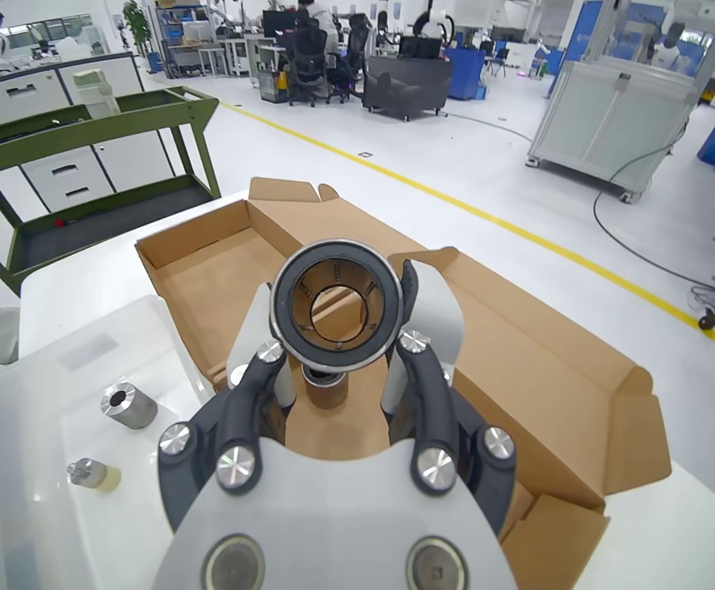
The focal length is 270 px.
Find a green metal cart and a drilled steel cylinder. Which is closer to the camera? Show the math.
Green metal cart: at (149, 119), depth ≈ 68.7 cm
Drilled steel cylinder: at (128, 405), depth ≈ 28.1 cm
Depths: 28.1 < 68.7
Closer: drilled steel cylinder
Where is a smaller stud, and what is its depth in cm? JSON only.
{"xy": [90, 474], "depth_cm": 24.0}
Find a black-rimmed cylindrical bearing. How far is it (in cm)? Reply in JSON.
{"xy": [336, 304], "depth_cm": 35.6}
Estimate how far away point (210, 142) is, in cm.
264.2
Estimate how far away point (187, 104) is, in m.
0.724
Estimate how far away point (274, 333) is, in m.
0.100
